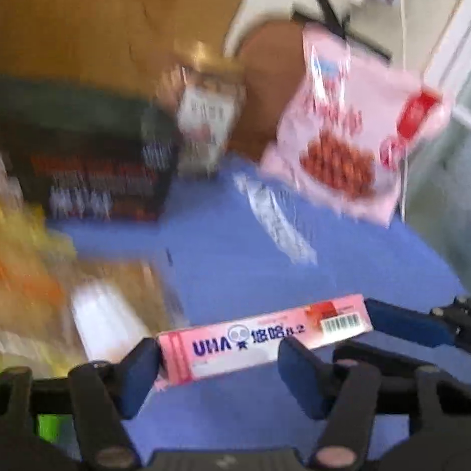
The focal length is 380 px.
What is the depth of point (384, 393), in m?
0.09
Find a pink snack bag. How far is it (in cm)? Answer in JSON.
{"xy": [357, 114], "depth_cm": 45.0}
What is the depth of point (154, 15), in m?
0.37
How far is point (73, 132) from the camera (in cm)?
23.9
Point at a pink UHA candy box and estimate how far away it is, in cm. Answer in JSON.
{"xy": [201, 352], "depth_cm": 14.7}
